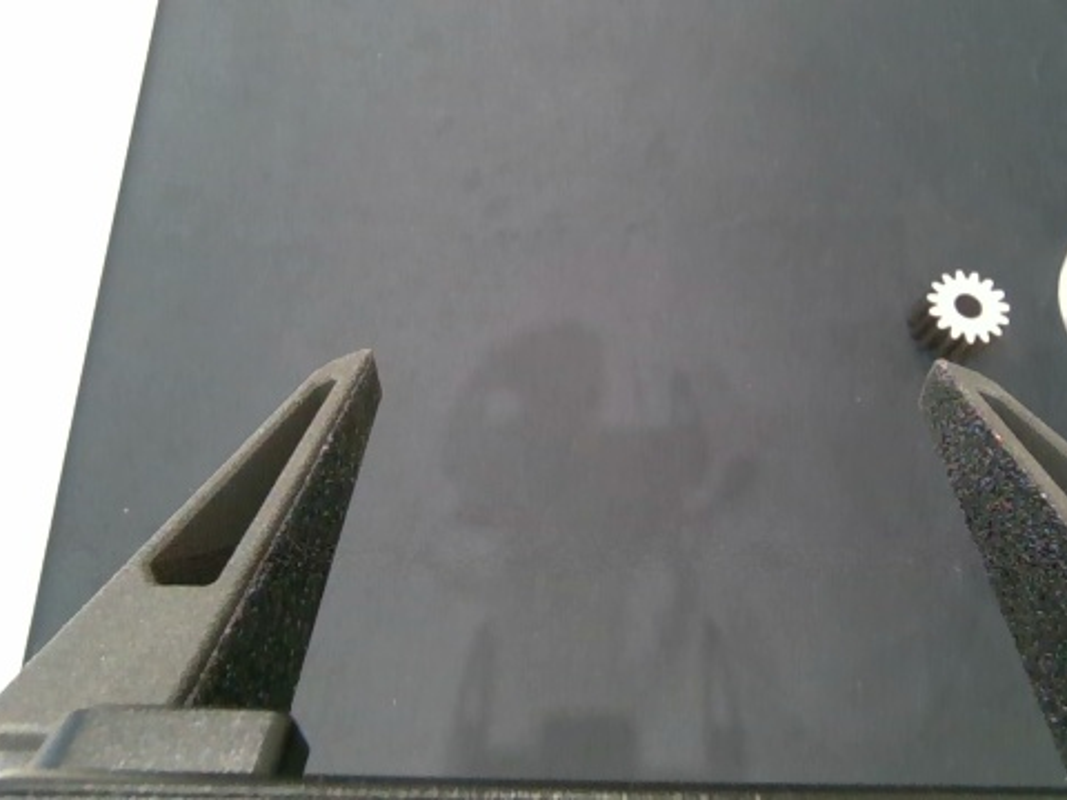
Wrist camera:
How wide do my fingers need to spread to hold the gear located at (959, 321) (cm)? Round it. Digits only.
4

